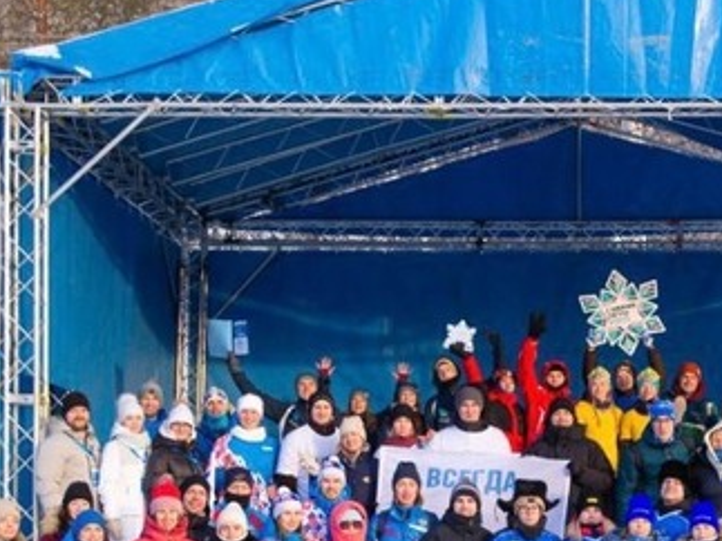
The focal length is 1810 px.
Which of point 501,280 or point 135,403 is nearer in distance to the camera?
point 135,403

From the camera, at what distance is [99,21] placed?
990 inches

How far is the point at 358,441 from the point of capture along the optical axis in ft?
32.6

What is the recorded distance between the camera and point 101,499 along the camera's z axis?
9.58m

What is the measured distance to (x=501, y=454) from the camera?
34.0 ft

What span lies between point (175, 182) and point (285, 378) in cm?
224

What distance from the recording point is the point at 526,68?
10.0 metres

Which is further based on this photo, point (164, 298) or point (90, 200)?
point (164, 298)

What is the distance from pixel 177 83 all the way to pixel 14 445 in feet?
7.16

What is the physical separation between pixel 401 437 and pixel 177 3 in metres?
18.0

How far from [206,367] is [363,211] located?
72.9 inches

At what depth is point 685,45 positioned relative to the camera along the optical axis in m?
9.96

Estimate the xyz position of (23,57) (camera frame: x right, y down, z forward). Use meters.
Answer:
(-1.80, -1.14, 10.03)

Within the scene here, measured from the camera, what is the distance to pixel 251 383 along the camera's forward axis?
1511 centimetres

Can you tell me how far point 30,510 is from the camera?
10139 mm

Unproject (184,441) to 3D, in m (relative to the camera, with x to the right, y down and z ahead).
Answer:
(-0.97, 0.94, 10.09)

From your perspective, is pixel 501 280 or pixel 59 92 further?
pixel 501 280

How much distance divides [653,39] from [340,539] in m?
3.37

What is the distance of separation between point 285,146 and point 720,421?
4.20 metres

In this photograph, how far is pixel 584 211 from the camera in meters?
14.9

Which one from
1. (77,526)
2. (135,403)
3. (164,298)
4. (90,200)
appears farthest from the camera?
(164,298)

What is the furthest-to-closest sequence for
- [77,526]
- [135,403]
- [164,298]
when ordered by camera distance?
[164,298] → [135,403] → [77,526]

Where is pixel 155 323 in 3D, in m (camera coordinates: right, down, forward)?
(-1.57, 0.41, 14.11)
